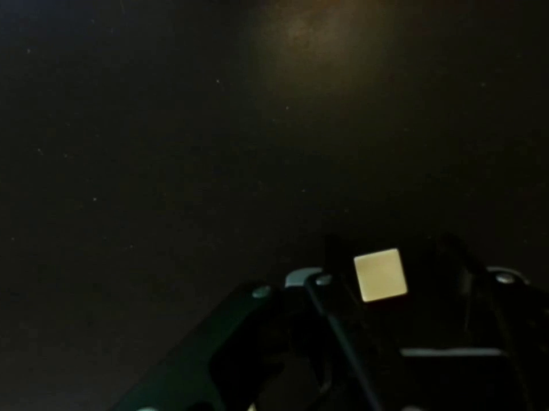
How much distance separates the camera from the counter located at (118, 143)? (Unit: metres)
approx. 0.186 m

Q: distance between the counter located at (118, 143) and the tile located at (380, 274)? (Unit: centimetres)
approx. 12.8 cm

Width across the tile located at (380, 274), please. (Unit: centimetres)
approx. 2.0 cm

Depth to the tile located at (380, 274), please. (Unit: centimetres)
approx. 17.5 cm

